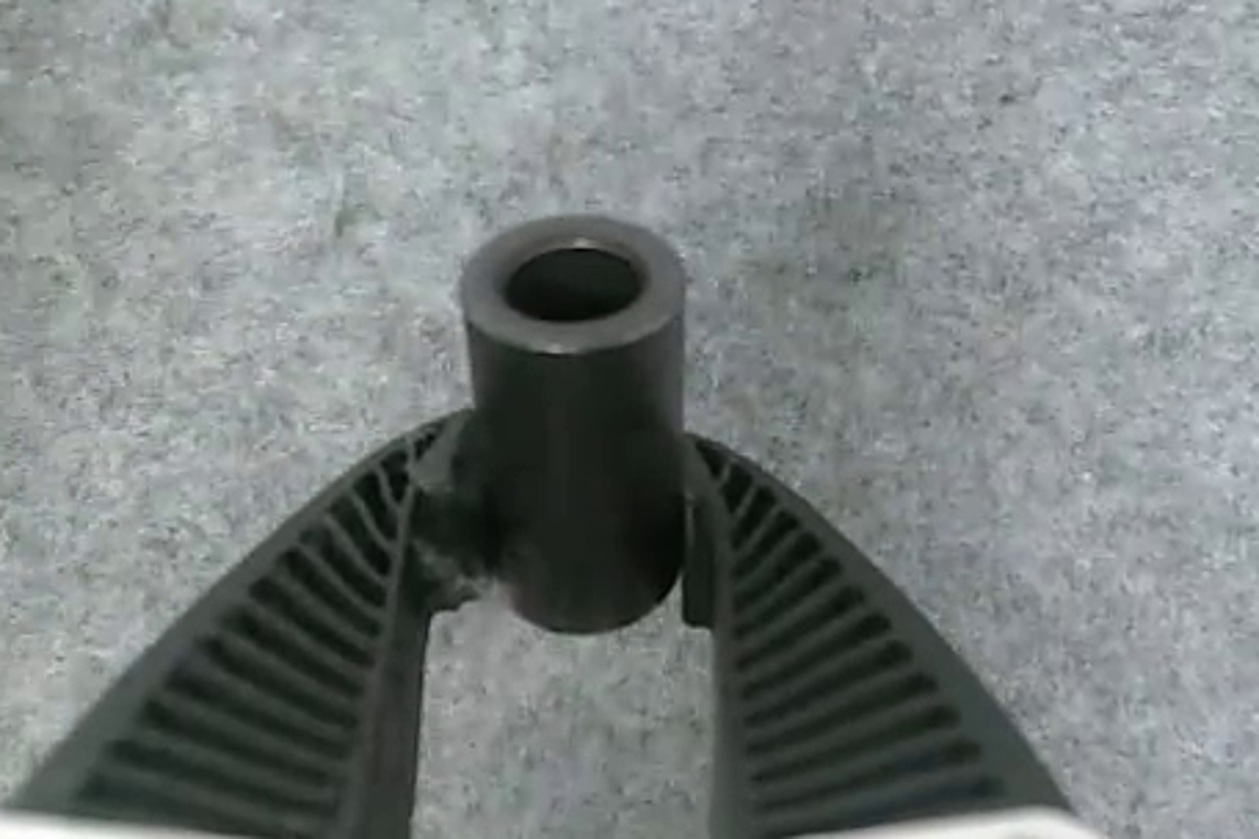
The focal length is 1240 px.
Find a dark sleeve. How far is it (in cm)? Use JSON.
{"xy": [575, 390], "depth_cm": 10.9}
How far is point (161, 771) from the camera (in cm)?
8.3
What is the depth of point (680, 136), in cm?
27.6
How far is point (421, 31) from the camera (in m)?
0.29
